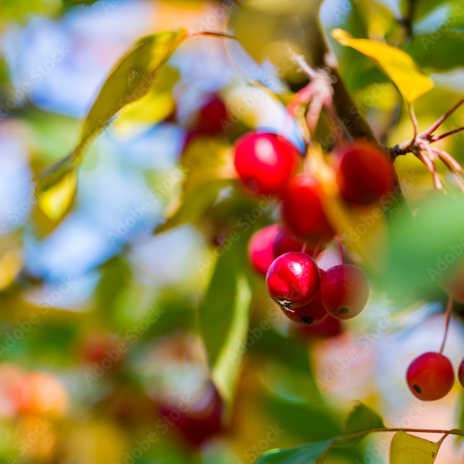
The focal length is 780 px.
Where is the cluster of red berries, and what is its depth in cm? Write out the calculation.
Location: (307, 225)
Opposite edges: (292, 144), (318, 322)
Span in pixels = sqrt((318 - 292)**2 + (322 - 144)**2) = 180 px
Actual span ~ 4.1 cm
Distance from the camera = focal length * actual span / span in pixels = 780 * 4.1 / 180 = 17.8 cm
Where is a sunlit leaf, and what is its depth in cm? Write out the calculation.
Location: (225, 319)
Opposite edges: (224, 400), (235, 243)
Span in pixels = sqrt((235 - 224)**2 + (400 - 243)**2) = 157 px
Actual span ~ 4.5 cm
Distance from the camera = focal length * actual span / span in pixels = 780 * 4.5 / 157 = 22.4 cm
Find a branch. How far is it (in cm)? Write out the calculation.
Location: (350, 107)
Opposite edges: (308, 21), (401, 214)
Span in pixels = sqrt((401 - 308)**2 + (214 - 21)**2) = 214 px
Actual span ~ 5.1 cm
Distance from the camera = focal length * actual span / span in pixels = 780 * 5.1 / 214 = 18.6 cm
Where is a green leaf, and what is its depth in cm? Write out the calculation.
Location: (103, 111)
Opposite edges: (40, 210), (170, 30)
Span in pixels = sqrt((170 - 40)**2 + (210 - 30)**2) = 222 px
Actual span ~ 5.1 cm
Distance from the camera = focal length * actual span / span in pixels = 780 * 5.1 / 222 = 17.9 cm
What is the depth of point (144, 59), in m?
0.180
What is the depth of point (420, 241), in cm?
11.2
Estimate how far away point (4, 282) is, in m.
0.299
